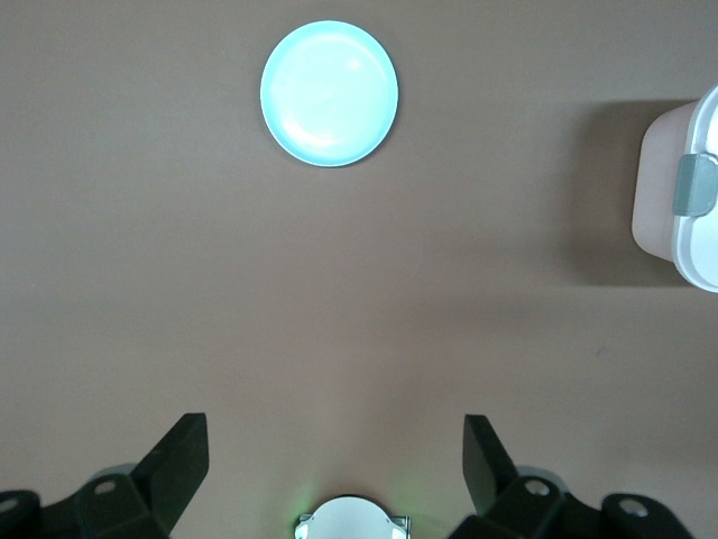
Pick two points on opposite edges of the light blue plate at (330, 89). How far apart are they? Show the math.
Real size ≈ 18.5 cm
Edges: (260, 94), (397, 94)
Size in the image = 397 - 260 = 137 px
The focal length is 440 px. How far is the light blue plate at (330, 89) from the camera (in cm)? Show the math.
Distance = focal length × real size / size in the image = 440 × 18.5 / 137 = 59.4 cm
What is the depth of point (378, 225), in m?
0.632
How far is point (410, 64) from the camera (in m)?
0.585
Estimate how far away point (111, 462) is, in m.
0.733
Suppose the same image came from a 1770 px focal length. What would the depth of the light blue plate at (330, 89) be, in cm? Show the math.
Distance = focal length × real size / size in the image = 1770 × 18.5 / 137 = 239.0 cm
